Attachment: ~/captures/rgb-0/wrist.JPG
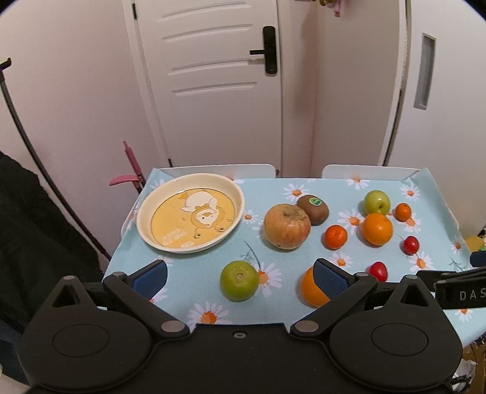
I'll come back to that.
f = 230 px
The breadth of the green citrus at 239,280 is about 5.3cm.
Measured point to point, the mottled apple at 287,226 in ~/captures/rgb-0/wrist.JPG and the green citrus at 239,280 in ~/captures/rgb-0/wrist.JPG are 10.3cm apart.
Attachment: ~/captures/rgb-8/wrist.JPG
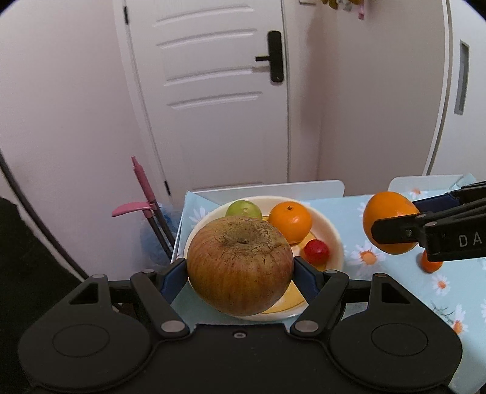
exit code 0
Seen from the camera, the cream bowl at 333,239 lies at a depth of 28.0cm.
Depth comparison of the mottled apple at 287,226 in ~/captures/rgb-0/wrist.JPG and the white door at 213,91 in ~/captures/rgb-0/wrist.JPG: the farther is the white door.
